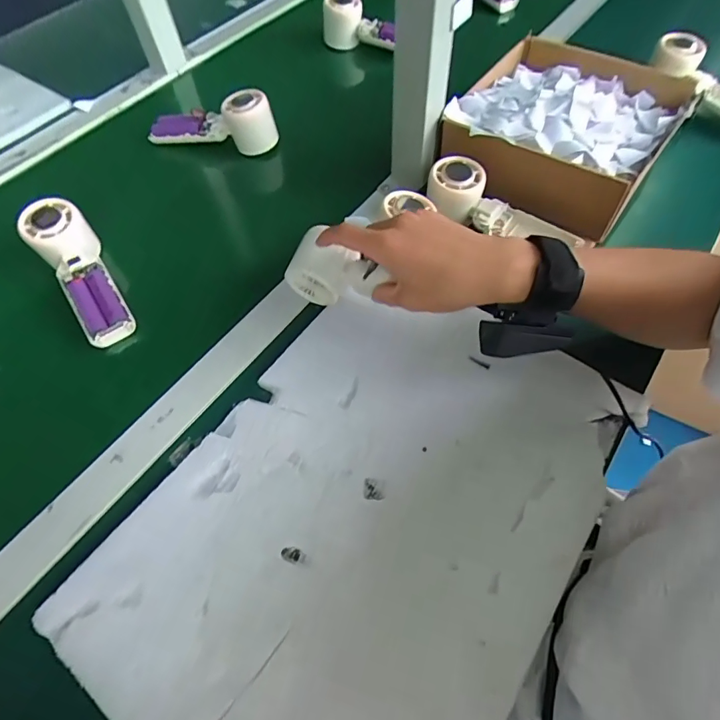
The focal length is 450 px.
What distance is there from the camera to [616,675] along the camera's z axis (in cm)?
25.1

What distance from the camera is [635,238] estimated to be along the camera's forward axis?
0.69m

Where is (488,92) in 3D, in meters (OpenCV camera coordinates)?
(0.144, -0.300, 0.509)

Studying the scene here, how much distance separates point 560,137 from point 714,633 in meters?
0.43

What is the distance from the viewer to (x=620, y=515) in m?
0.36

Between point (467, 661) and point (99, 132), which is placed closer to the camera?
point (467, 661)

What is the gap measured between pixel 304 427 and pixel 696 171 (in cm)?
61.5

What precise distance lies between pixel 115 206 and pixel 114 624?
1.866 ft

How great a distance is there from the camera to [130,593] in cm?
31.2

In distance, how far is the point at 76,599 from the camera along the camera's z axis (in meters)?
0.31

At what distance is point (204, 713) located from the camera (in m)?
0.28

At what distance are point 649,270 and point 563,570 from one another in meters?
0.23

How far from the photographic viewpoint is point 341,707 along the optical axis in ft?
0.93

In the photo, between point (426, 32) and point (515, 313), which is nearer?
point (515, 313)

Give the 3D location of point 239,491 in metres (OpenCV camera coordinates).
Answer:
(-0.093, 0.101, 0.349)

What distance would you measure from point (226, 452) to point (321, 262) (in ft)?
0.61

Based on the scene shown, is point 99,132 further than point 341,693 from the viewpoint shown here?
Yes

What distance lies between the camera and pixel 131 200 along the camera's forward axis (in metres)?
0.66

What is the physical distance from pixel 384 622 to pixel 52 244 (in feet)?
1.49

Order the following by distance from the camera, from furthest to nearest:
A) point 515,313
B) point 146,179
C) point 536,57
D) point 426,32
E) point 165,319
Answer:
point 165,319, point 146,179, point 536,57, point 426,32, point 515,313

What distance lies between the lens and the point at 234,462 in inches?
14.20

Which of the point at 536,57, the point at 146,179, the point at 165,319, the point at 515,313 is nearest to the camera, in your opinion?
the point at 515,313

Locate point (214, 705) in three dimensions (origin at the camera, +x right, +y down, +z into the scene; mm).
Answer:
(-90, 213, 280)
